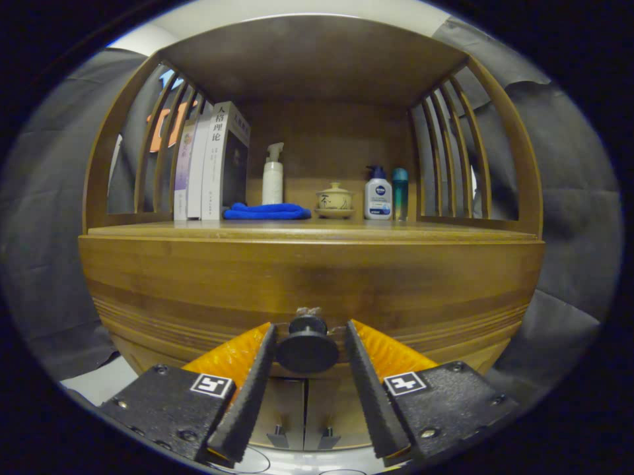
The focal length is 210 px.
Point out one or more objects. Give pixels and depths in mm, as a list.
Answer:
- white pump bottle [273,177]: 430 mm
- folded blue cloth [267,211]: 349 mm
- saucer [335,214]: 418 mm
- slim teal bottle [400,192]: 467 mm

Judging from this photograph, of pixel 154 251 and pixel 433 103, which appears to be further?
pixel 433 103

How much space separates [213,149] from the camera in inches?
12.27

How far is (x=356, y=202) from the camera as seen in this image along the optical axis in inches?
19.13

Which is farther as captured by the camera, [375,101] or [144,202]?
[375,101]

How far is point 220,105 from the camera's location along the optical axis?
298 mm

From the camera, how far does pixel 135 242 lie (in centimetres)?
13.0

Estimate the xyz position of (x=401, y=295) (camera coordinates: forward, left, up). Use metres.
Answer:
(0.139, -0.061, -0.048)

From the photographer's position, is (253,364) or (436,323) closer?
(253,364)

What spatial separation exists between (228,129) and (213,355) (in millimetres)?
396

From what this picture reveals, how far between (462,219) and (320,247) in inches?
12.04

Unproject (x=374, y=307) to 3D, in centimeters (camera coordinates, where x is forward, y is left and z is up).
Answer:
(14.0, -4.1, -5.7)

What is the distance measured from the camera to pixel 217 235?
0.137 m

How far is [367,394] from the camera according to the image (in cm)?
6.2

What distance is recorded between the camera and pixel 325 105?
1.483ft

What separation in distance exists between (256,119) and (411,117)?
41.0cm

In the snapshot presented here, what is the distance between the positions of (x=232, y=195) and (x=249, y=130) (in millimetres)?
212

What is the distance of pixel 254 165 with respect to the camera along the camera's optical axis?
470mm
